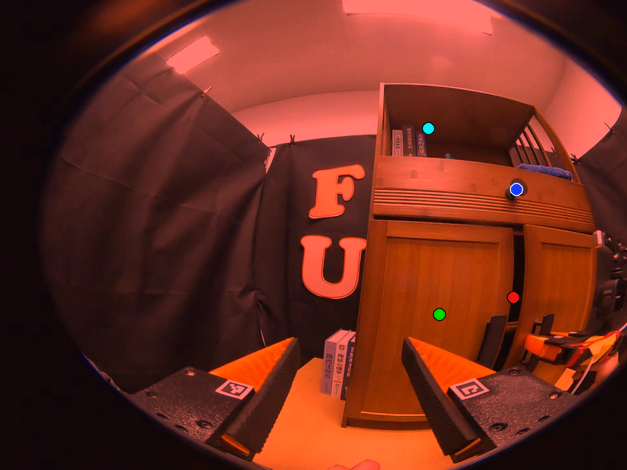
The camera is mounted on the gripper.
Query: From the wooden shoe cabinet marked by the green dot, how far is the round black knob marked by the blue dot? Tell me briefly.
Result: They're about 294mm apart.
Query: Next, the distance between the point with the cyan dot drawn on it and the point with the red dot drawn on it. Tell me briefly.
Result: I get 722mm.
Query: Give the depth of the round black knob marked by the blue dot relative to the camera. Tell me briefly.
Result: 228mm or so.
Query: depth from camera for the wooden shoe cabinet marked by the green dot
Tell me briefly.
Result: 289mm from the camera.
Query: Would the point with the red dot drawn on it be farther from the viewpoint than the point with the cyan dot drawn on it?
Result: No.
